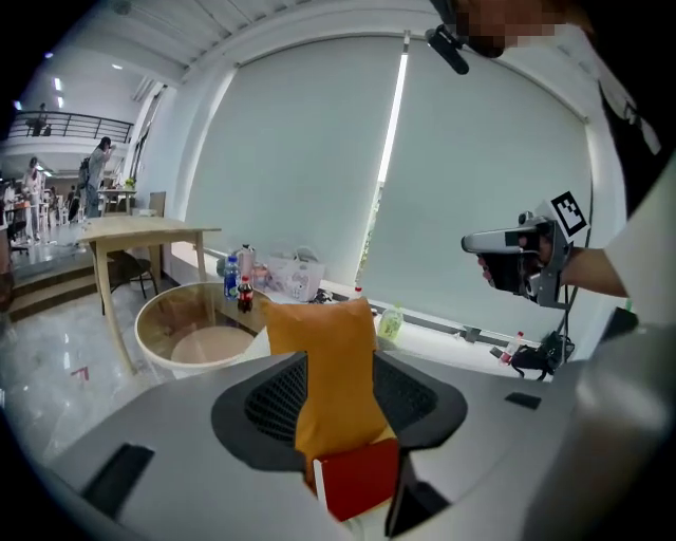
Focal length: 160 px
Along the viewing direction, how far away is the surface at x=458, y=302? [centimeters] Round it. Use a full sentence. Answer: The camera is separated from the surface at x=458, y=302 by 79 cm.
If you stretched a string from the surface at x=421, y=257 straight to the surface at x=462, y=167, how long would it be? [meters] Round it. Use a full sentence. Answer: Between the surface at x=421, y=257 and the surface at x=462, y=167, the distance is 0.55 m.
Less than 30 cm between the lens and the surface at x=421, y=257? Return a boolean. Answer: False
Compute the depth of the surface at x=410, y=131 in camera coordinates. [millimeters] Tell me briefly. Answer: The depth of the surface at x=410, y=131 is 663 mm.
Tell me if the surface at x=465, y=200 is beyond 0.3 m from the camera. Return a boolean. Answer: True
